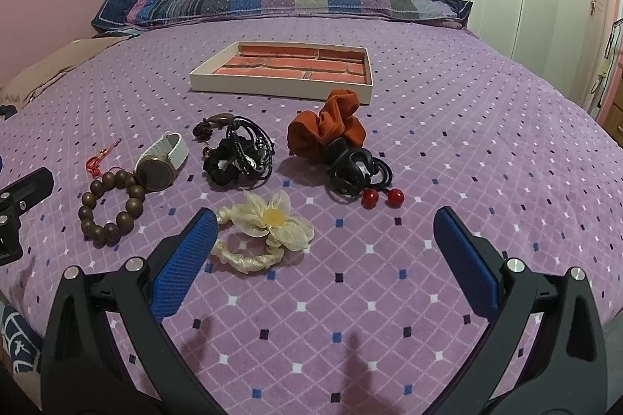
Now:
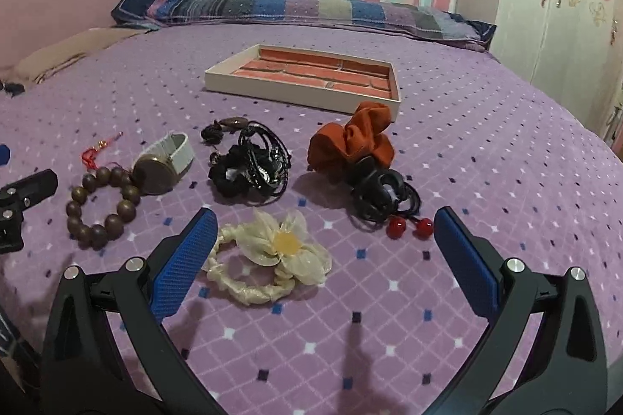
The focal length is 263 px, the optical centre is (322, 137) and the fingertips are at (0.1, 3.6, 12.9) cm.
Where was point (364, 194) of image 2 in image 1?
[338, 171]
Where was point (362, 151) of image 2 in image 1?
[332, 133]
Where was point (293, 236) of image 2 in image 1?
[280, 212]
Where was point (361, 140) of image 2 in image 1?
[332, 124]
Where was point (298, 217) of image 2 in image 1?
[283, 196]
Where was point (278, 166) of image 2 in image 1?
[263, 153]
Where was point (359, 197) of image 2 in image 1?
[334, 174]
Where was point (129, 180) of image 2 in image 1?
[133, 181]
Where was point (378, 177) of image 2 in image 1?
[349, 155]
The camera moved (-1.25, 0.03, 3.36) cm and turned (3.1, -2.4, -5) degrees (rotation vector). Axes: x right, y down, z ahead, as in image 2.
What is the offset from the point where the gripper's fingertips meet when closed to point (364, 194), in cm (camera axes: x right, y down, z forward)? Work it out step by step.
In image 1: (338, 171)
Lens distortion: too large to triangulate
Depth by eye ≈ 21.4 cm
Right of the camera ≈ 3.5 cm
Down from the camera ≈ 4.8 cm
From the fingertips = (right, down, depth) - fingertips = (3.5, 4.8, 21.4) - (0.1, 3.6, 12.9) = (3.4, 1.2, 8.5) cm
Between the fingers? no
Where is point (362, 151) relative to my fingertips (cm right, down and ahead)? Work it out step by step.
In image 1: (332, 133)
Lens distortion: small
Without the rotation = (332, 133) rotated by (-3.1, 2.4, 5) degrees = (343, 149)
Parallax in x = 343 - 362 = -19 px
Pixels from centre = 343 - 322 = 21 px
Depth = (focal length * move right - pixels from centre * move ahead) / parallax = (263 * (-1.25) - 21 * 3.36) / (-19) = (-328.75 - 70.56) / (-19) = -399.31 / (-19) = 21.0 cm
Right of the camera = (x - centre x) * depth / focal length = (362 - 322) * 21.0 / 263 = 3.2 cm
Down from the camera = (y - centre y) * depth / focal length = (151 - 137) * 21.0 / 263 = 1.1 cm
From the fingertips = (right, down, depth) - fingertips = (3.2, 1.1, 21.0) - (0.1, 3.6, 12.9) = (3.1, -2.5, 8.1) cm
Between the fingers? no
